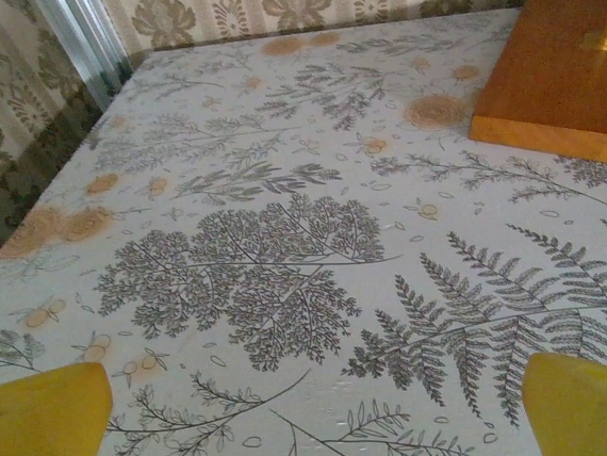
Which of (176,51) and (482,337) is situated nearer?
(482,337)

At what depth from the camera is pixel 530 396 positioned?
0.091 meters

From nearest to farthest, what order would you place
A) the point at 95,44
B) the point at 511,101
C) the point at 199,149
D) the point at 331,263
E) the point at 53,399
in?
1. the point at 53,399
2. the point at 331,263
3. the point at 511,101
4. the point at 199,149
5. the point at 95,44

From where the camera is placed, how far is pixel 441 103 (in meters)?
0.287

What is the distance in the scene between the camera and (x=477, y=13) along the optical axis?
37.1cm

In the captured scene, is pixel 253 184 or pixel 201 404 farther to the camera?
pixel 253 184

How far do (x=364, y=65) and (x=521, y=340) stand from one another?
0.254 meters

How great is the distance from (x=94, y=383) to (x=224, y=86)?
314 mm

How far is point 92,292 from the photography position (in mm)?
227

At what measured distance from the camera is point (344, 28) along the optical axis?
414 millimetres

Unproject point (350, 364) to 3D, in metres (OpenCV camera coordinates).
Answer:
(0.020, 0.057, 0.173)

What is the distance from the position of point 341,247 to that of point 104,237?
14.8 cm

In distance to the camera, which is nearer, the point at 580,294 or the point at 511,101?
the point at 580,294

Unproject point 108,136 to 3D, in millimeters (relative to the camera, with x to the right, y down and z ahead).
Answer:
(-160, -75, 339)

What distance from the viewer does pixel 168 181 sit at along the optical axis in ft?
0.928

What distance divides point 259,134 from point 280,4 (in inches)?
7.44

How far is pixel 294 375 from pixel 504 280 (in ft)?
0.338

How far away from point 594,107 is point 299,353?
21.2 centimetres

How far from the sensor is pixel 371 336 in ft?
0.591

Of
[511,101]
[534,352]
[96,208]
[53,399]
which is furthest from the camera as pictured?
[96,208]

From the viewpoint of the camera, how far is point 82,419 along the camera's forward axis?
3.37 inches

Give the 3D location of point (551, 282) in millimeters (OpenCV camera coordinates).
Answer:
(110, 24, 181)

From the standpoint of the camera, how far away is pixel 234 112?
1.076 feet
